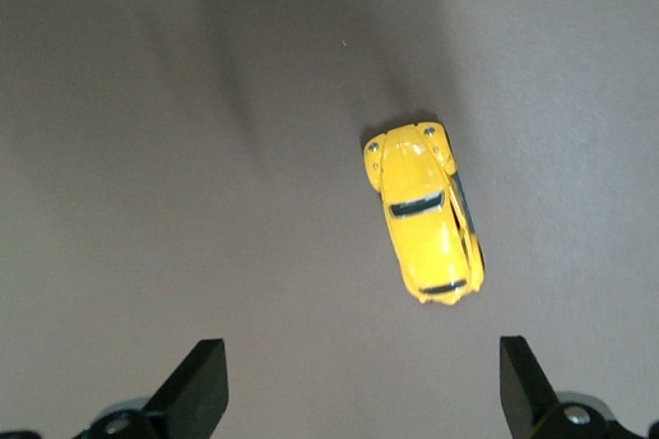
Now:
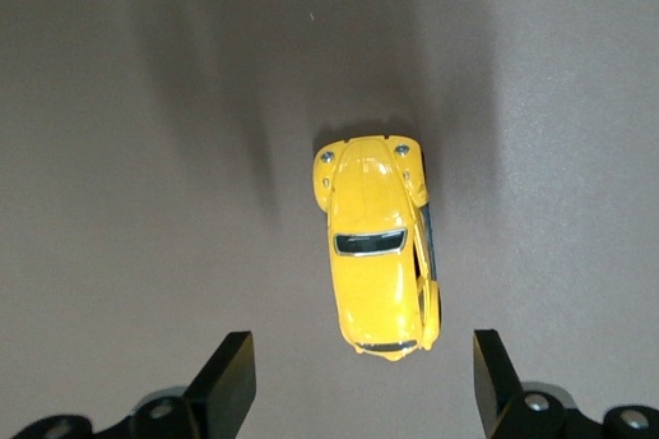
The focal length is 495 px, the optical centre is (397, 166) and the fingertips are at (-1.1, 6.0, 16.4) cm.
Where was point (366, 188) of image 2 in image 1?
[407, 165]
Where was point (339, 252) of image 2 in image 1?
[394, 217]
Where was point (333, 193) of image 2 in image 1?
[382, 173]
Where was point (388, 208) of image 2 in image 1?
[426, 178]
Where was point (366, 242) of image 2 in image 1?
[414, 206]
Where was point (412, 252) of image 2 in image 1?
[450, 208]
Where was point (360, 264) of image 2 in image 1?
[411, 224]
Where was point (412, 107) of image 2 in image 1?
[432, 99]
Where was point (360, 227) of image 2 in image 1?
[407, 196]
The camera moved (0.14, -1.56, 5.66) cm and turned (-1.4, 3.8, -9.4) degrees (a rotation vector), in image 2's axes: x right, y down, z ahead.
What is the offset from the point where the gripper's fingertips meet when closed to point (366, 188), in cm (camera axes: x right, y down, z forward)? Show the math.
Same point in image 1: (407, 165)
Lens distortion: small
Corrected for the turn = (407, 165) rotated by (1.4, -3.8, 9.4) degrees = (375, 152)
Disparity in y = 152 − 188 = -36 px
Pixels from centre = 152 − 166 = -14 px
Depth = (focal length × move down − pixels from centre × move ahead) / disparity = (495 × (-1.56) − (-14) × 5.66) / (-36) = (-772.2 − (-79.24)) / (-36) = -692.96 / (-36) = 19.2 cm
Right of the camera = (x − centre x) × depth / focal length = (366 − 397) × 19.2 / 495 = -1.2 cm
Down from the camera = (y − centre y) × depth / focal length = (188 − 166) × 19.2 / 495 = 0.9 cm
From the fingertips = (right, down, depth) − fingertips = (-1.2, 0.9, 19.2) − (-1.1, 6.0, 16.4) = (-0.1, -5.1, 2.8) cm
If I closed now, would that point be between the fingertips? no
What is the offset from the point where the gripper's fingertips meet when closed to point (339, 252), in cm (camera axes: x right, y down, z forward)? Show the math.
Same point in image 1: (394, 217)
Lens distortion: small
Corrected for the turn = (394, 217) rotated by (1.4, -3.8, 9.4) degrees = (354, 201)
Disparity in y = 201 − 252 = -51 px
Pixels from centre = 201 − 166 = 35 px
Depth = (focal length × move down − pixels from centre × move ahead) / disparity = (495 × (-1.56) − 35 × 5.66) / (-51) = (-772.2 − 198.1) / (-51) = -970.3 / (-51) = 19.0 cm
Right of the camera = (x − centre x) × depth / focal length = (339 − 397) × 19.0 / 495 = -2.2 cm
Down from the camera = (y − centre y) × depth / focal length = (252 − 166) × 19.0 / 495 = 3.3 cm
From the fingertips = (right, down, depth) − fingertips = (-2.2, 3.3, 19.0) − (-1.1, 6.0, 16.4) = (-1.1, -2.7, 2.6) cm
If I closed now, would that point be between the fingertips? no
